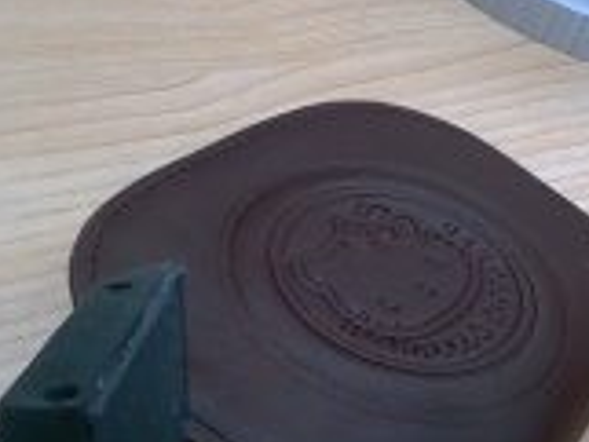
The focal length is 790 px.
(1) For the brown leather zip pouch near column 371, row 294 and point column 550, row 235, whose distance to the camera is larger?
Solution: Point column 550, row 235.
(2) How far off is point column 210, row 385 from point column 550, row 235?
Solution: 0.080 m.
(3) Find the depth of point column 31, row 378.
Solution: 0.072 m.
(4) What is the direct line distance between point column 118, row 403 and the brown leather zip pouch near column 371, row 294?
Solution: 0.070 m.
(5) Give me the direct distance from point column 488, row 42 to point column 133, row 89.
Solution: 0.125 m.
(6) How far off is point column 118, row 403 from whoever took this picture?
Solution: 0.072 m.
(7) how far between point column 16, row 436 and point column 31, row 378
Solution: 0.006 m.
(8) the depth at point column 488, row 42?
Solution: 0.271 m.
